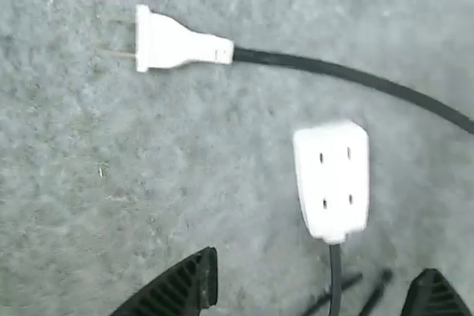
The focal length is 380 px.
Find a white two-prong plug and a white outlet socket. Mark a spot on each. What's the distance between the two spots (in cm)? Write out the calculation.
White two-prong plug: at (171, 46), depth ≈ 16.0 cm
White outlet socket: at (332, 180), depth ≈ 18.9 cm
Offset across the image ≈ 9.3 cm
Depth offset = 18.9 − 16.0 = 2.9 cm
Straight-line distance = √(offset across the image² + depth offset²) = √(9.3² + 2.9²) = 9.7 cm
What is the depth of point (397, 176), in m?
0.195
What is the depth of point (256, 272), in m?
0.211
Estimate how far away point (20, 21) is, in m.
0.153
